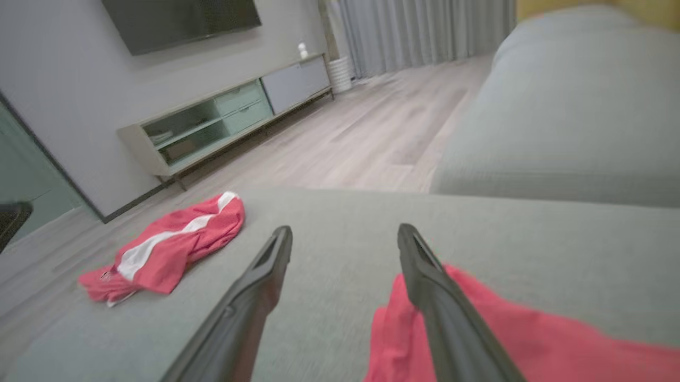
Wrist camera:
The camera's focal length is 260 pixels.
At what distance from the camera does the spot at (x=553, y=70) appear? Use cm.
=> 63.1
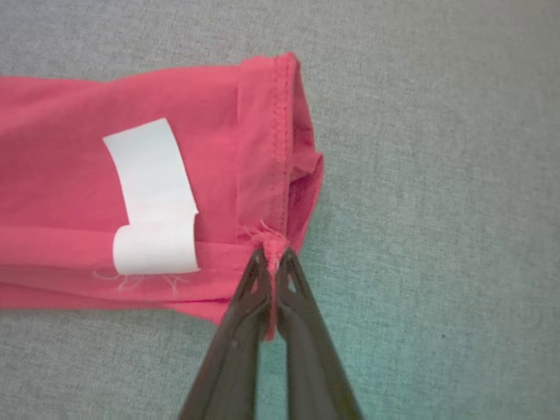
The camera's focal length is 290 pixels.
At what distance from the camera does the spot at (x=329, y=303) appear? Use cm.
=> 12.8
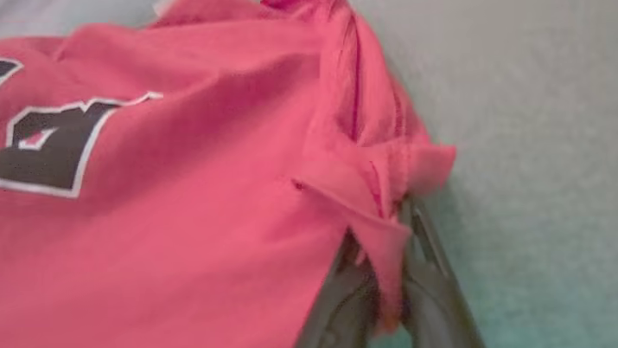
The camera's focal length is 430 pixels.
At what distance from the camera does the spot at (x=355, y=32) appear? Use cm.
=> 21.3
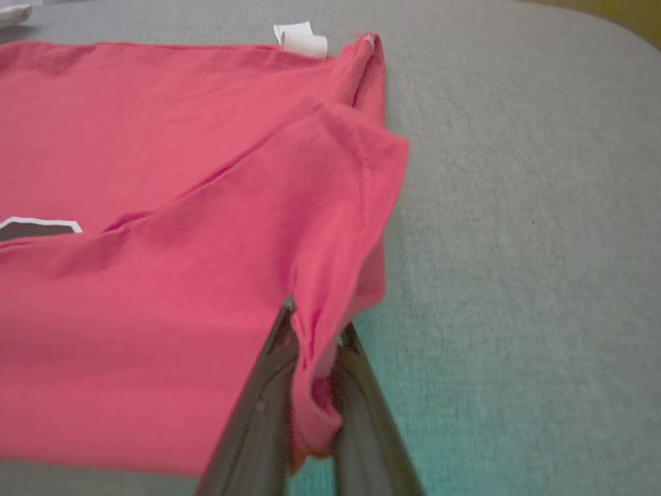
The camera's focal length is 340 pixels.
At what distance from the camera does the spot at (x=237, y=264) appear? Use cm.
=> 11.3
